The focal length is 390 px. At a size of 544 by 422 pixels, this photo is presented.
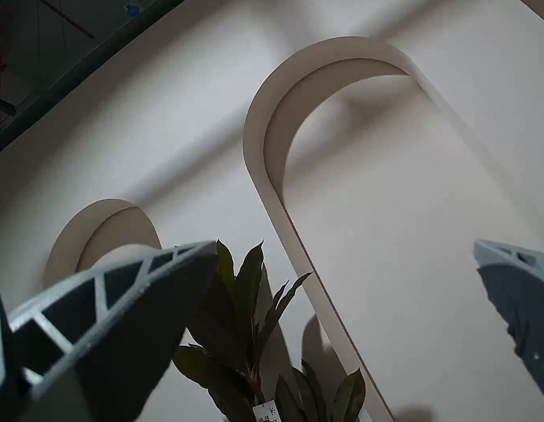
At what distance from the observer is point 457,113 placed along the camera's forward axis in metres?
1.27

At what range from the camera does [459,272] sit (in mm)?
1337

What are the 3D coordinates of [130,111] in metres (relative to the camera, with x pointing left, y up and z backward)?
(0.727, 0.487, -2.004)

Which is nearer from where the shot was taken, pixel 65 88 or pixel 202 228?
pixel 202 228

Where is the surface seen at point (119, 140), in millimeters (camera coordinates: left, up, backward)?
(764, 333, -1986)

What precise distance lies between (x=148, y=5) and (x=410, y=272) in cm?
190.2

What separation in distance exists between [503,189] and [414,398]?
0.81m

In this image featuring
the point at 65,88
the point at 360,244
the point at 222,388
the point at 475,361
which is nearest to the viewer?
the point at 222,388

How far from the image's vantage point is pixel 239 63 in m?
1.76

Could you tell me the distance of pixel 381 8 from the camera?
148.8 centimetres

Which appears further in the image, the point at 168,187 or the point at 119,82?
the point at 119,82

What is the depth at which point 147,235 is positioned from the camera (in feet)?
6.57

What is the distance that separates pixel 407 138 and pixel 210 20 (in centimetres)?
118.5

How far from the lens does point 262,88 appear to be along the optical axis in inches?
66.90

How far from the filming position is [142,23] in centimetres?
210.7

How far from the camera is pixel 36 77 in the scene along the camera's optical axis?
3949 millimetres

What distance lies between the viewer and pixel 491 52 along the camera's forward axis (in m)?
1.24

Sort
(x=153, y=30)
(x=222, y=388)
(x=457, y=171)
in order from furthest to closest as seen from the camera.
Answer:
(x=153, y=30) → (x=457, y=171) → (x=222, y=388)

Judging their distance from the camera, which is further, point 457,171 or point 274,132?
point 274,132

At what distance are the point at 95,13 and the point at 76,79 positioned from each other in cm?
208.6

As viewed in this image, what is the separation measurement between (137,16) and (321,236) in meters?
1.56

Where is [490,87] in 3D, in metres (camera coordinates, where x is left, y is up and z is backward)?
(-0.770, 0.423, -1.224)

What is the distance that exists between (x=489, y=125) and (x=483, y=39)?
0.36 metres
